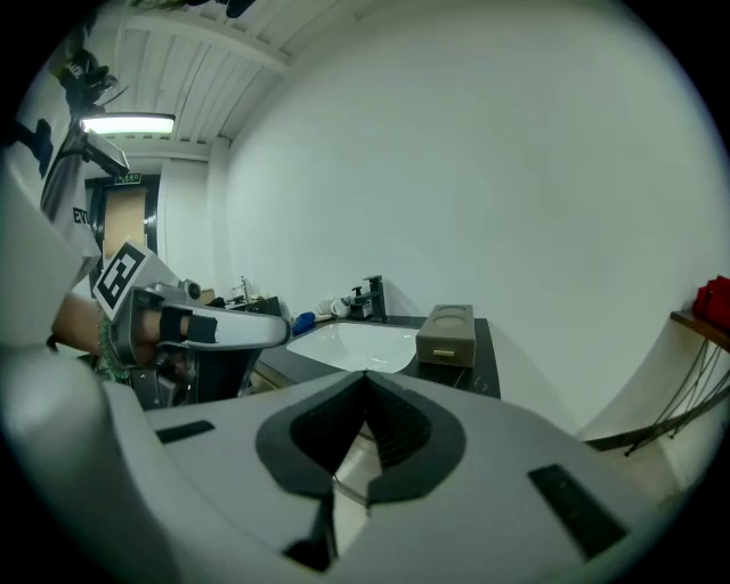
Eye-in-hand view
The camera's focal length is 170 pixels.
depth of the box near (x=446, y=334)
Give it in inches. approximately 13.0in
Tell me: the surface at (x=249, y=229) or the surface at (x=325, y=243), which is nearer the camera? the surface at (x=325, y=243)
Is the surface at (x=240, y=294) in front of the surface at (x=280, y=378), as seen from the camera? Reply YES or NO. NO
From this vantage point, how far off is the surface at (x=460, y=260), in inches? approximately 21.7in
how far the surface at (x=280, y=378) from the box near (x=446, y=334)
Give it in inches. approximately 17.0in
